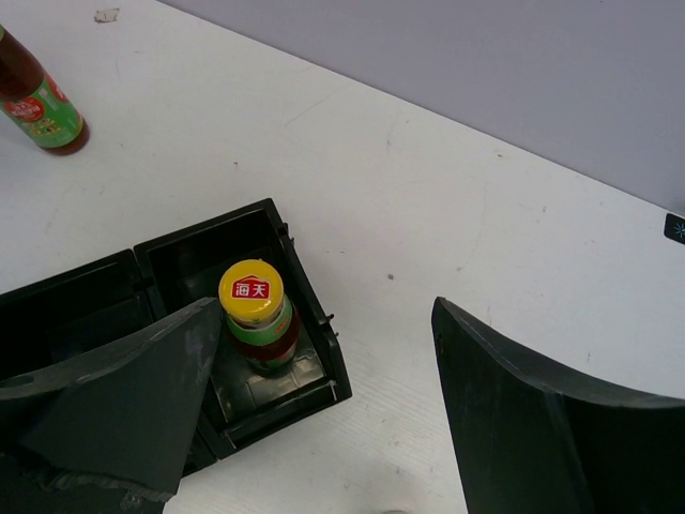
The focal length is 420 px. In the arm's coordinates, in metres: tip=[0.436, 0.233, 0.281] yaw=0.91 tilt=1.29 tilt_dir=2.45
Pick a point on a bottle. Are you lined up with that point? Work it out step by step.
Bottle: at (32, 99)
Spot straight below the gripper: (313, 384)
Gap right in the image ~ -0.259 m
Gap up in the image ~ 0.236 m
Image right, in the arm's axes = (cos(yaw), sin(yaw)) = (cos(0.91), sin(0.91)) = (0.614, 0.790)
Image up, in the arm's axes = (-sin(yaw), cos(yaw)) = (-0.790, 0.614)
Move = gap right * image right + gap up * image up = -0.259 * (0.614, 0.790) + 0.236 * (-0.790, 0.614) = (-0.345, -0.060) m
Target = tip + move = (0.436, 0.233) + (-0.345, -0.060) = (0.091, 0.173) m
Length of the move = sqrt((-0.345)**2 + (-0.060)**2) = 0.350 m
Lined up (within 0.02 m)? 0.350 >= 0.02, so no
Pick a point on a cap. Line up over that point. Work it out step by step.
Cap: at (250, 288)
Spot straight below the gripper: (313, 384)
Gap right in the image ~ -0.036 m
Gap up in the image ~ 0.029 m
Image right, in the arm's axes = (cos(yaw), sin(yaw)) = (cos(0.91), sin(0.91)) = (0.614, 0.790)
Image up, in the arm's axes = (-sin(yaw), cos(yaw)) = (-0.790, 0.614)
Move = gap right * image right + gap up * image up = -0.036 * (0.614, 0.790) + 0.029 * (-0.790, 0.614) = (-0.045, -0.011) m
Target = tip + move = (0.436, 0.233) + (-0.045, -0.011) = (0.391, 0.222) m
Length of the move = sqrt((-0.045)**2 + (-0.011)**2) = 0.046 m
Already lined up (within 0.02 m)? 0.046 >= 0.02, so no
